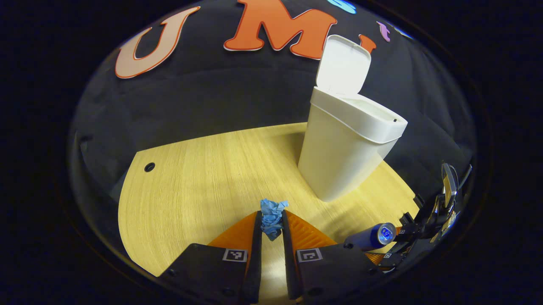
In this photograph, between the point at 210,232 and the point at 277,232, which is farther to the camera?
the point at 210,232

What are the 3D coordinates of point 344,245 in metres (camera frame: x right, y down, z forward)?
(0.049, 0.069, 0.061)

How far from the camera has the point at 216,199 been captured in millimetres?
266

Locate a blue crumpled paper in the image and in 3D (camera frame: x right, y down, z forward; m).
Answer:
(271,217), at (0.000, 0.070, 0.123)

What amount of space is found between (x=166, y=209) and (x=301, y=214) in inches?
12.07

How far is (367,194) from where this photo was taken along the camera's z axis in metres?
0.300

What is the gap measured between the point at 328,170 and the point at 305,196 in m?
0.092

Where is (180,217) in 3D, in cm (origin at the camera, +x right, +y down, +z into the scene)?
(-19.3, 15.1, 21.3)

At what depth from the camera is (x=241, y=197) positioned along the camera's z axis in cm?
27.8

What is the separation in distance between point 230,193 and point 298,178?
0.169 meters

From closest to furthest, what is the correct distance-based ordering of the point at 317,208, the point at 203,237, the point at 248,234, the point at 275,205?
the point at 248,234 → the point at 275,205 → the point at 203,237 → the point at 317,208

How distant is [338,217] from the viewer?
0.249 metres

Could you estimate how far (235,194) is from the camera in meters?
0.282

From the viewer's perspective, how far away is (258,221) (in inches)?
4.35

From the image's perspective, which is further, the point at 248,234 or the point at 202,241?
the point at 202,241

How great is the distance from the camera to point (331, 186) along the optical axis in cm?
25.2

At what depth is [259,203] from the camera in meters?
0.270

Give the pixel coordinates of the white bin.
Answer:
(345, 148)

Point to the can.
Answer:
(371, 237)

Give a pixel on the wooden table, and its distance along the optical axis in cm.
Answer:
[203,182], 29.8 cm

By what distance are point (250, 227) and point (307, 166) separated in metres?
0.244
